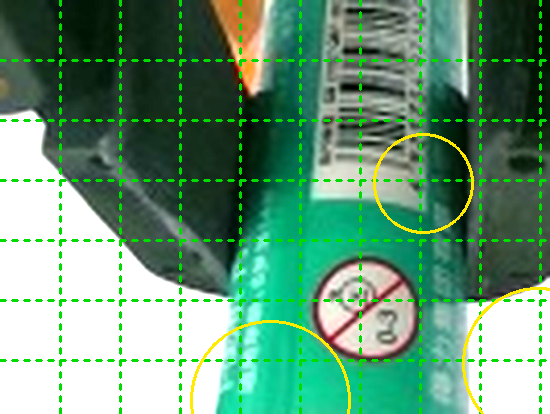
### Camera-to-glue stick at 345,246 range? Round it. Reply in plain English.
From the viewpoint of this photo, the glue stick at 345,246 is 4 inches away.

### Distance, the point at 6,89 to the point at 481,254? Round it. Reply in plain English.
From the point at 6,89 to the point at 481,254 it is 2 inches.

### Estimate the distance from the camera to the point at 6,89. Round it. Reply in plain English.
The range from the camera to the point at 6,89 is 3 inches.

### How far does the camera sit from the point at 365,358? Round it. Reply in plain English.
Relative to the camera, the point at 365,358 sits at a depth of 3 inches.

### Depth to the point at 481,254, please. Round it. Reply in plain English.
Looking through the camera, the point at 481,254 is about 4 inches away.

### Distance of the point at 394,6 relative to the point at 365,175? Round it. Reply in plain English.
Measured in 3D, the distance from the point at 365,175 to the point at 394,6 is 1 inch.

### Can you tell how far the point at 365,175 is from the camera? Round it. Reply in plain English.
The camera sees the point at 365,175 at a depth of 4 inches.

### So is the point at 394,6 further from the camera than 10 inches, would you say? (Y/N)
N

